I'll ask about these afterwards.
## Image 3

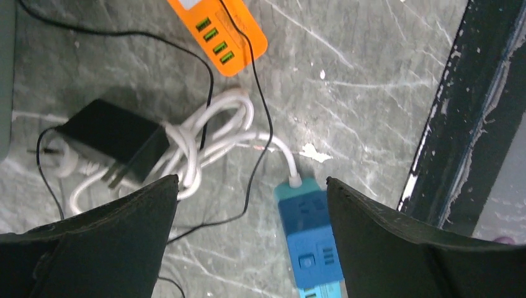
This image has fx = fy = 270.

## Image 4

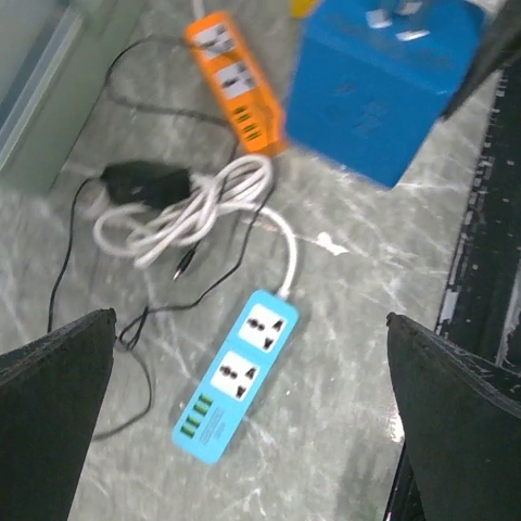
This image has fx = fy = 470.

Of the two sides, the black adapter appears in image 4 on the left.
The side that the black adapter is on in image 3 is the left.
